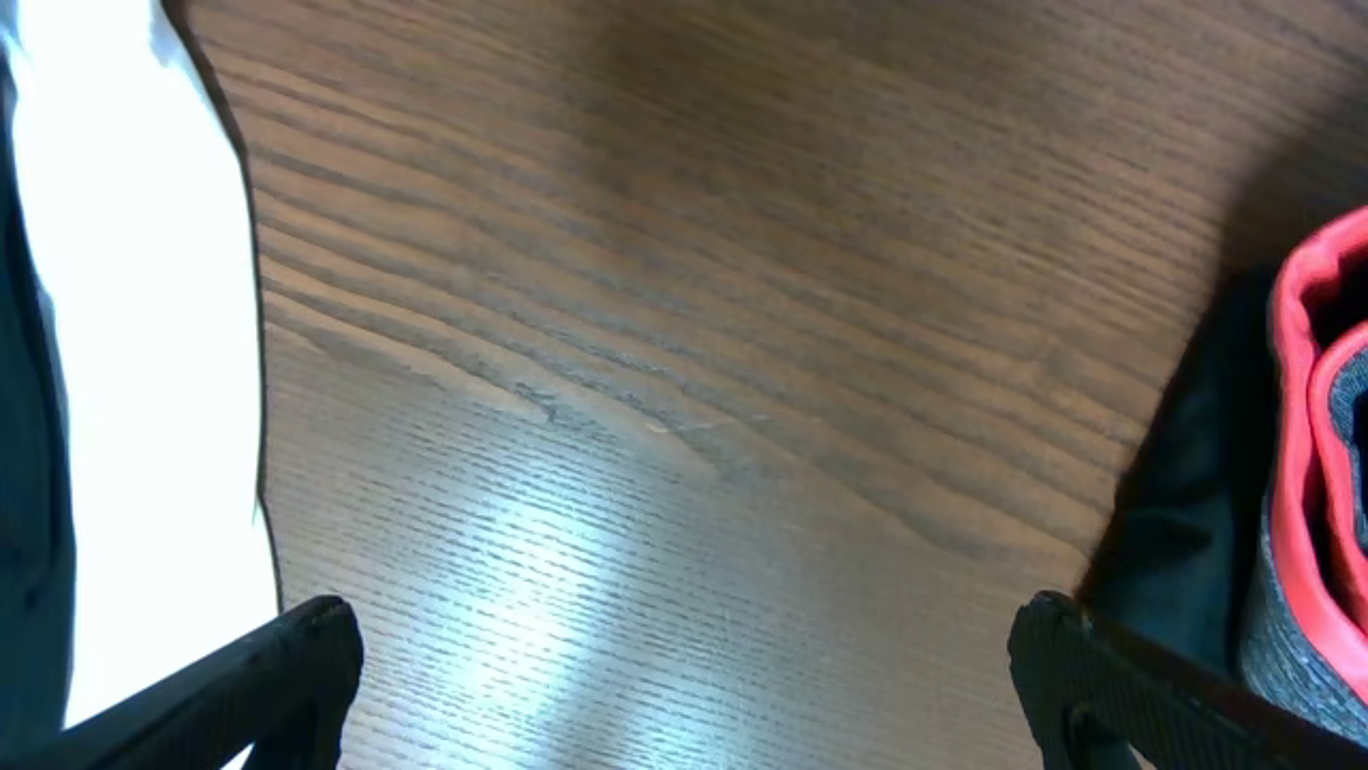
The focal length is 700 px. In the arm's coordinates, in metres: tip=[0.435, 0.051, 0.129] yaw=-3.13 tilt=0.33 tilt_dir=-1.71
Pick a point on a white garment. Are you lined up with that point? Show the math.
White garment: at (125, 159)
Where the gripper would land: (665, 431)
Gap right in the picture ~ -0.162 m
Gap up in the picture ~ 0.085 m
Picture right, in the arm's axes = (cos(yaw), sin(yaw)) = (cos(-3.13), sin(-3.13)) = (-1.000, -0.012)
Picture up, in the arm's axes = (-sin(yaw), cos(yaw)) = (0.012, -1.000)
Move = gap right * picture right + gap up * picture up = -0.162 * (-1.000, -0.012) + 0.085 * (0.012, -1.000) = (0.163, -0.083) m
New position = tip + move = (0.435, 0.051) + (0.163, -0.083) = (0.598, -0.032) m
Distance to move = sqrt(0.163**2 + (-0.083)**2) = 0.183 m
Lined up (within 0.02 m)? 0.183 >= 0.02, so no
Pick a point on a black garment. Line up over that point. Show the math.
Black garment: at (35, 493)
Where the gripper would land: (665, 431)
Gap right in the picture ~ -0.197 m
Gap up in the picture ~ -0.017 m
Picture right, in the arm's axes = (cos(yaw), sin(yaw)) = (cos(-3.13), sin(-3.13)) = (-1.000, -0.012)
Picture up, in the arm's axes = (-sin(yaw), cos(yaw)) = (0.012, -1.000)
Move = gap right * picture right + gap up * picture up = -0.197 * (-1.000, -0.012) + (-0.017) * (0.012, -1.000) = (0.197, 0.019) m
New position = tip + move = (0.435, 0.051) + (0.197, 0.019) = (0.632, 0.070) m
Distance to move = sqrt(0.197**2 + 0.019**2) = 0.198 m
Already lined up (within 0.02 m)? 0.198 >= 0.02, so no
